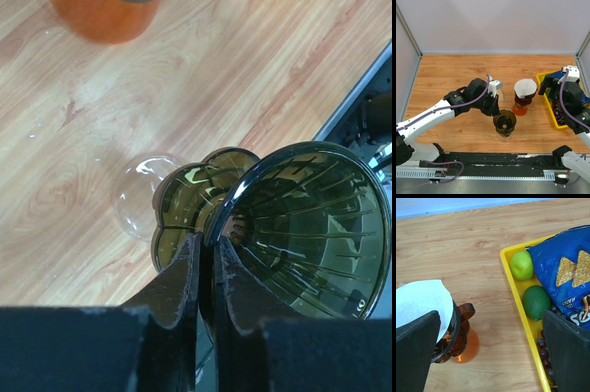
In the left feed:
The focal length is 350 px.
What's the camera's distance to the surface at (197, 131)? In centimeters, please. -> Close to 35.1 centimeters.
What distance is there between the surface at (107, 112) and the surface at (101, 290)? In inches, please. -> Best guess: 6.3 inches.
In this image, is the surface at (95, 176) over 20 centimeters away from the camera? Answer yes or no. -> yes
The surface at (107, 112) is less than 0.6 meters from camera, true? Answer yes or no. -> yes
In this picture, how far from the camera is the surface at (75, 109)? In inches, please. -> Estimated at 11.8 inches.
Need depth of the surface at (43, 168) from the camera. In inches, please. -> The surface at (43, 168) sits about 11.6 inches away.
